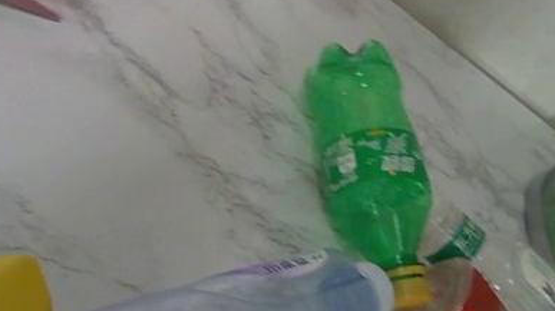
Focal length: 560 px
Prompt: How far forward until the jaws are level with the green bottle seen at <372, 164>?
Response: About 187 millimeters.

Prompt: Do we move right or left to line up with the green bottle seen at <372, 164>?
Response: The green bottle seen at <372, 164>? right.

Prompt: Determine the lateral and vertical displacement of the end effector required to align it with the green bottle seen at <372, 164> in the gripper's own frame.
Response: It's 22 millimeters right and 103 millimeters down.

